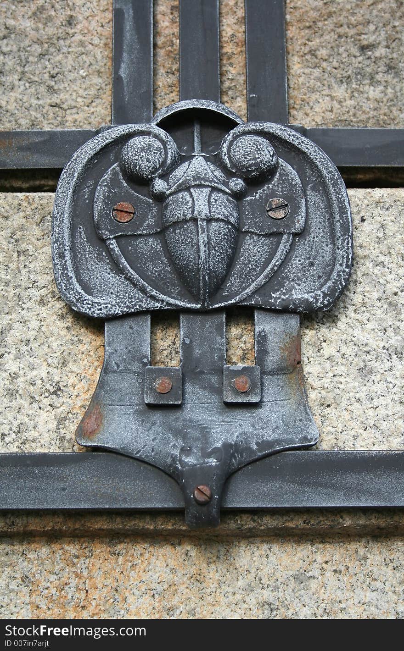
Q1. Estimate the distance that separates the metal ornament at (199, 263) and the spot at pixel (252, 556).
A1. 17.8 cm

Q2. What distance is there between the spot at pixel (11, 172) and the spot at pixel (75, 420)?
A2. 17.2 cm

Q3. What is the distance between the camera and the metal ornament at (199, 263)?
A3. 63.7 cm

Q4. How far is the spot at pixel (329, 466) from where the picture was taken?
A4. 61.9 cm

Q5. Estimate depth: the spot at pixel (252, 556).
A5. 62.8 cm

Q6. From where this photo was taken, how far away is the spot at pixel (11, 172)?
A6. 69.0 cm

